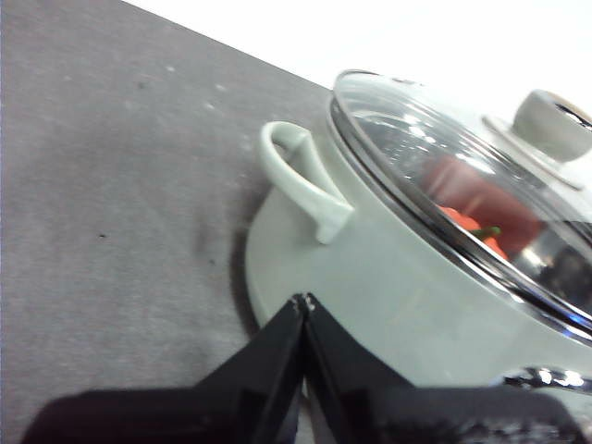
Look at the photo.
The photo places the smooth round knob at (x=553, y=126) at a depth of 22.1 centimetres.
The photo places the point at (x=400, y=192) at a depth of 18.1 centimetres.
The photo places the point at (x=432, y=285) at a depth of 17.5 centimetres.
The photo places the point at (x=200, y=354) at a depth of 24.1 centimetres.
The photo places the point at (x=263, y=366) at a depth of 8.6 centimetres.
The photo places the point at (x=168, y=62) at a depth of 53.5 centimetres.
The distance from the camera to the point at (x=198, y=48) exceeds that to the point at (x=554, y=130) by 40.3 centimetres.
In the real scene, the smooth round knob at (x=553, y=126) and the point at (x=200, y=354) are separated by 22.9 centimetres, point to point.
